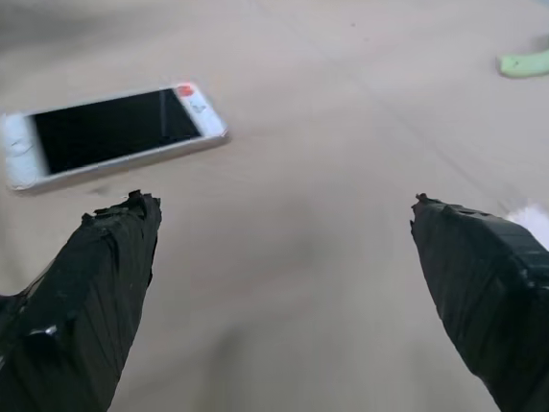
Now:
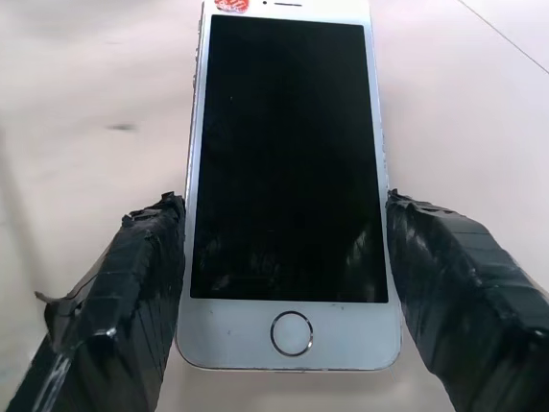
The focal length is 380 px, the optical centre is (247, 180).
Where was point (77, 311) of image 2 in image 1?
on the gripper
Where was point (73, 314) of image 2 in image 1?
on the gripper
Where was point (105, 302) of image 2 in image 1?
on the gripper
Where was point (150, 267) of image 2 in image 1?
on the gripper
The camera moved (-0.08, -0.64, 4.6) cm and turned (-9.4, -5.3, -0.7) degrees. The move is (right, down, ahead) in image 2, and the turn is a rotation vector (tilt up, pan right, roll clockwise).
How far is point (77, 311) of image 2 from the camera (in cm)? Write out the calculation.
Same point in image 1: it moves with the camera, so can't triangulate
Depth: about 5.8 cm
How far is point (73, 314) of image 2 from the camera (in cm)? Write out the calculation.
Same point in image 1: it moves with the camera, so can't triangulate
Depth: about 5.8 cm
